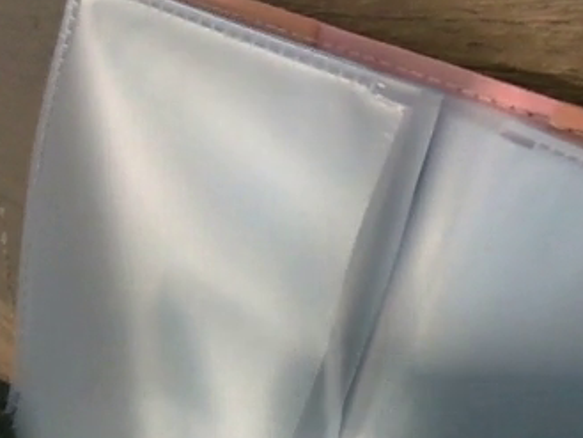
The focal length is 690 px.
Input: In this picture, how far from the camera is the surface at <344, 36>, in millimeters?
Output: I'd estimate 110 mm.
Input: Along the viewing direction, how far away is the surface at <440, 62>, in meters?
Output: About 0.098 m.
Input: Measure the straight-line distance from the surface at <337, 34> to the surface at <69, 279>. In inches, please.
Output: The distance is about 2.7 in.
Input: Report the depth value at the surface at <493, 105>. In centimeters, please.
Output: Approximately 9.0 cm.
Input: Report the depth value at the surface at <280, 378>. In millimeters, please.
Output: 113 mm, roughly.
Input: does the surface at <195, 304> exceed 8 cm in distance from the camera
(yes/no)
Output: yes
